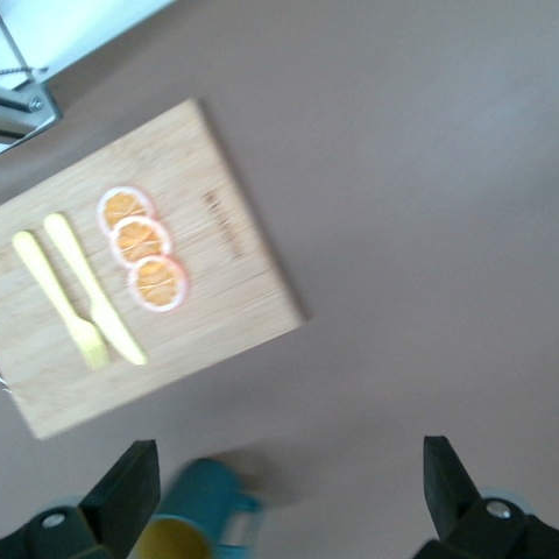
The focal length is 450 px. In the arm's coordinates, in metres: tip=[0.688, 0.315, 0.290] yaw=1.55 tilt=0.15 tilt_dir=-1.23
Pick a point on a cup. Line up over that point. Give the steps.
Cup: pixel (197, 512)
Going straight down, the gripper lands at: (347, 293)
Error right in the picture ≈ -0.133 m
Error up in the picture ≈ -0.191 m
Picture right, in the arm's axes = (cos(yaw), sin(yaw)) = (cos(1.55), sin(1.55)) = (0.021, 1.000)
Picture up, in the arm's axes = (-sin(yaw), cos(yaw)) = (-1.000, 0.021)
Move = error right * picture right + error up * picture up = -0.133 * (0.021, 1.000) + (-0.191) * (-1.000, 0.021) = (0.188, -0.137) m
Target = tip + move = (0.688, 0.315) + (0.188, -0.137) = (0.876, 0.178) m
Length of the move = sqrt(0.188^2 + (-0.137)^2) = 0.233 m
Lined up already (within 0.02 m)? 0.233 >= 0.02, so no
